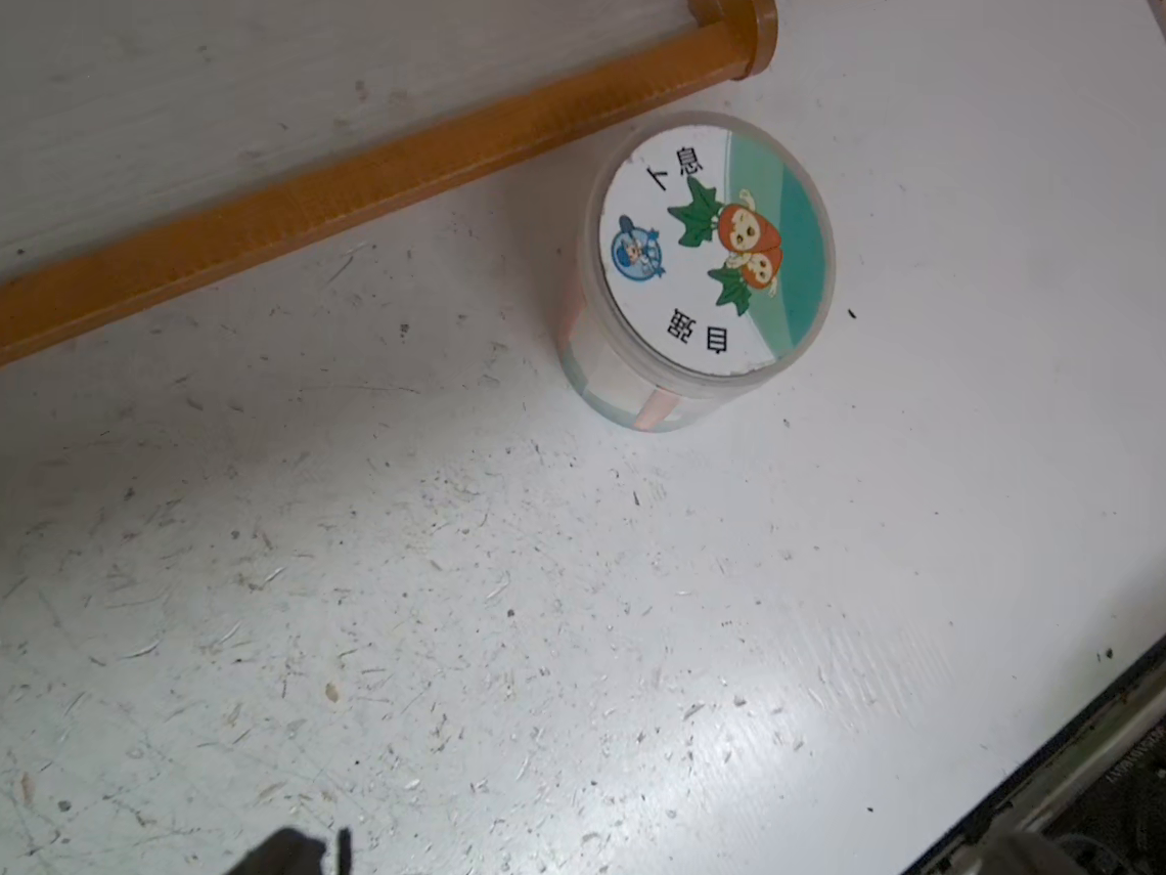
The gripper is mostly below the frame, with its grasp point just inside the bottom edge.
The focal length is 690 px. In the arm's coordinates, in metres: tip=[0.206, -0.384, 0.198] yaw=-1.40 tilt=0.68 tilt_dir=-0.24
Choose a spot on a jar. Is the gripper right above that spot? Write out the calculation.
Jar: at (709, 262)
Spot straight below the gripper: (517, 685)
Gap right in the picture ≈ 0.045 m
Gap up in the picture ≈ 0.127 m
Picture right, in the arm's axes = (cos(yaw), sin(yaw)) = (cos(-1.40), sin(-1.40)) = (0.170, -0.985)
Picture up, in the arm's axes = (-sin(yaw), cos(yaw)) = (0.985, 0.170)
Move = gap right · picture right + gap up · picture up = 0.045 · (0.170, -0.985) + 0.127 · (0.985, 0.170) = (0.133, -0.023) m
Goal = tip + move = (0.206, -0.384) + (0.133, -0.023) = (0.339, -0.407) m
Length of the move = √(0.133² + (-0.023)²) = 0.135 m
Lined up (within 0.02 m)? 0.135 ≥ 0.02, so no
